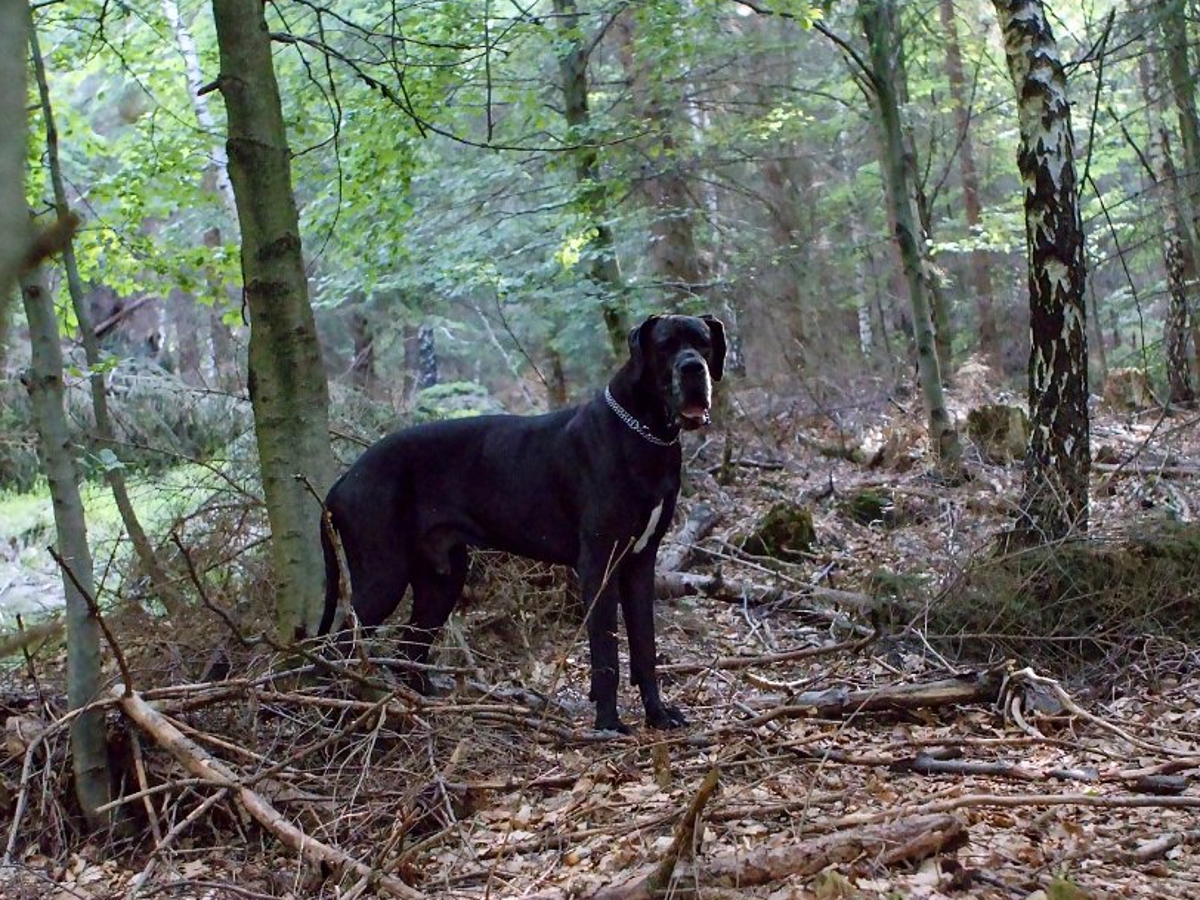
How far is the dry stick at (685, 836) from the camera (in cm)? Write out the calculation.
Opposite edges: (720, 771), (658, 890)
True span ≈ 38.7 cm
Apparent span = √((720 - 658)² + (890 - 771)²) = 134 px
Focal length ≈ 1350 px
Distance from the camera = focal length × true span / apparent span = 1350 × 38.7 / 134 = 389.9 cm
